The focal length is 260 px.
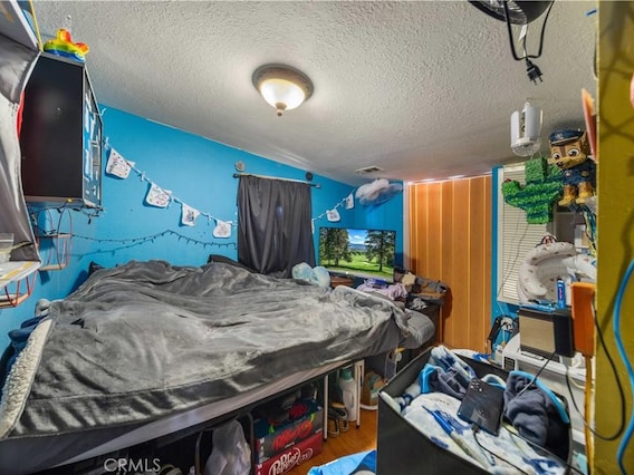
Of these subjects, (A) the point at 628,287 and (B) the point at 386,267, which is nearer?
(A) the point at 628,287

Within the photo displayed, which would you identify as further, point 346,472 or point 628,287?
point 346,472

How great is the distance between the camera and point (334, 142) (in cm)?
232

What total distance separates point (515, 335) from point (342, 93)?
7.48 feet

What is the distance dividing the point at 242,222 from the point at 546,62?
2.62m

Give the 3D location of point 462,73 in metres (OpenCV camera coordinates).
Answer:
(0.69, -0.79, 1.25)

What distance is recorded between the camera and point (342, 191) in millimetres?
3813

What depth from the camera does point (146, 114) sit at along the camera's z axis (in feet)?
7.36

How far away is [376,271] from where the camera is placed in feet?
9.76

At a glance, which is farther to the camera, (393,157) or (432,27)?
(393,157)

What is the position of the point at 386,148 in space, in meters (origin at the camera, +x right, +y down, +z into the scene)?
(0.61, -0.79, 2.29)

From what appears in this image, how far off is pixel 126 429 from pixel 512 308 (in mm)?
2992

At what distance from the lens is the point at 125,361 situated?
1004mm

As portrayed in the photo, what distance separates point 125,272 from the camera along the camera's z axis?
198 centimetres

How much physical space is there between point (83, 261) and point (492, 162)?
3.66m

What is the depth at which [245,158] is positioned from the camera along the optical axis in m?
2.93

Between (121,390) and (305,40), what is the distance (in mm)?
1646

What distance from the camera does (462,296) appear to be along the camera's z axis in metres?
2.93

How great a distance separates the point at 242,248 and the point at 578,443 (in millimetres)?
2732

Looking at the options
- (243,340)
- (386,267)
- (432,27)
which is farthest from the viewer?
(386,267)

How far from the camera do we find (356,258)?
3148mm

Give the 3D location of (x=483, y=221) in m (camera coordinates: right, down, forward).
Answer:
(1.73, -0.17, 2.72)

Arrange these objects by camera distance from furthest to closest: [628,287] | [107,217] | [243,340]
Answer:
[107,217], [243,340], [628,287]
